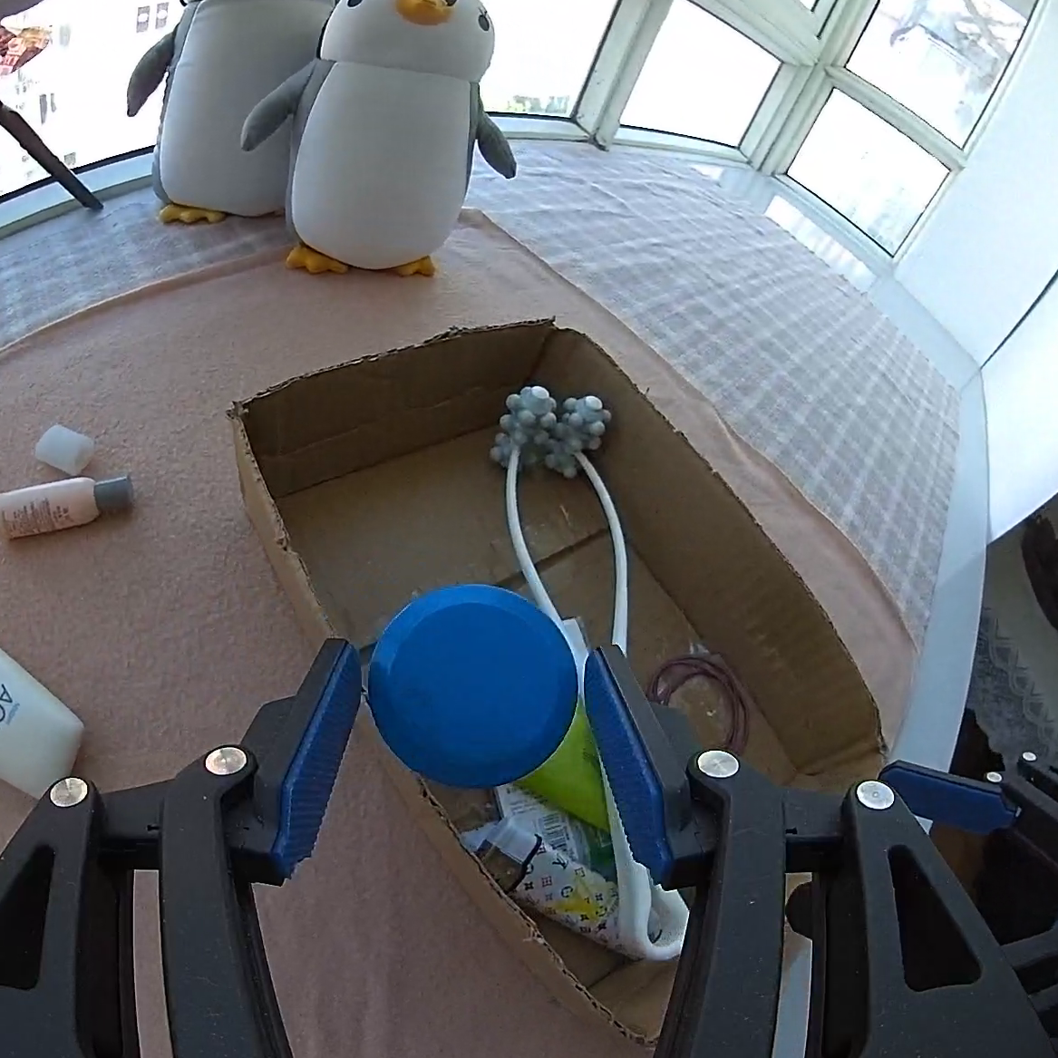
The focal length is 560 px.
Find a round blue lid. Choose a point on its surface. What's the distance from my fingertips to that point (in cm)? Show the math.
Where the fingertips would meet: pixel (471, 651), depth ≈ 13.1 cm
Round blue lid: pixel (471, 671), depth ≈ 11.5 cm
Forward = object depth − fingertip depth = 11.5 − 13.1 = -1.6 cm
Right of the fingertips ≈ 0.0 cm
Down from the fingertips ≈ 0.0 cm
Total distance = √(forward² + right² + down²) = √((-1.6)² + 0.0² + 0.0²) = 1.6 cm
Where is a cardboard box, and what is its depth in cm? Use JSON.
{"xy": [371, 479], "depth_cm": 25.6}
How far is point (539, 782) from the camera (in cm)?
18.1
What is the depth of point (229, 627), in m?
0.20
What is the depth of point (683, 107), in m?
0.86
